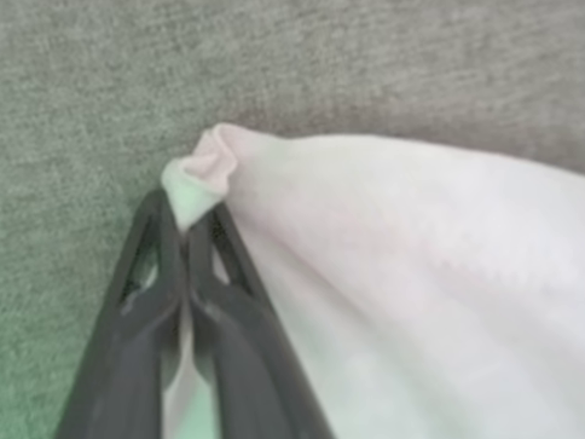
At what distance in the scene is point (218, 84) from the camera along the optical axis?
9.9 cm

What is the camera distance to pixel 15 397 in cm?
10.1

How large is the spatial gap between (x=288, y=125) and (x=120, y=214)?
0.03 m

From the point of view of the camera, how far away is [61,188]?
0.10 m

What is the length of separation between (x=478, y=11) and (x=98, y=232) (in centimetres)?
7.6

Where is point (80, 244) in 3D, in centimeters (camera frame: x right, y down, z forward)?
(-3.6, 0.5, 9.8)

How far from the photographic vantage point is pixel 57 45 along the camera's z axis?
9.1 centimetres

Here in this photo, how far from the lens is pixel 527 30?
10.9cm

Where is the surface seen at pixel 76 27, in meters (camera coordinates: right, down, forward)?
(-0.035, -0.031, 0.091)

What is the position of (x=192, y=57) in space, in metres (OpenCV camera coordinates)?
(-0.017, -0.027, 0.097)

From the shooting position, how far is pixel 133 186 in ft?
0.33

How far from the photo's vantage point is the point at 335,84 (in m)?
0.10

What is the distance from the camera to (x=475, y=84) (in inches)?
4.33

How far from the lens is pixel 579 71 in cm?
11.3

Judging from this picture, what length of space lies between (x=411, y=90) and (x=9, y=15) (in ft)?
0.23
